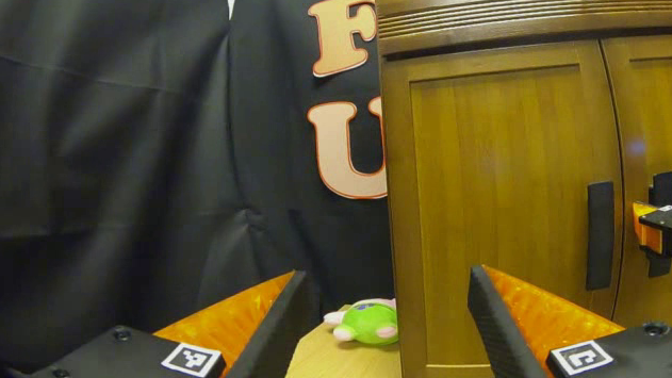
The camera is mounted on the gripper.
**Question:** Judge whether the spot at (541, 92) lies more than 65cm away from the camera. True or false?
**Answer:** False

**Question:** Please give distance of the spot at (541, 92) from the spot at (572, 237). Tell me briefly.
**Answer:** roughly 19.9cm

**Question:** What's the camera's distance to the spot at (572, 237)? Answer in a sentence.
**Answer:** The spot at (572, 237) sits about 32.3cm away.

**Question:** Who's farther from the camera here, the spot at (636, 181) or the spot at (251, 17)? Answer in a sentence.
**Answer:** The spot at (251, 17) is deeper.

